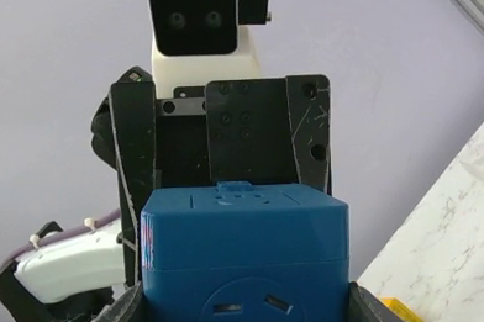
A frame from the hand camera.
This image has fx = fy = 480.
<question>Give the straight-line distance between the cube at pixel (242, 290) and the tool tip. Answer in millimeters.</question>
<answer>Approx. 17 millimetres.</answer>
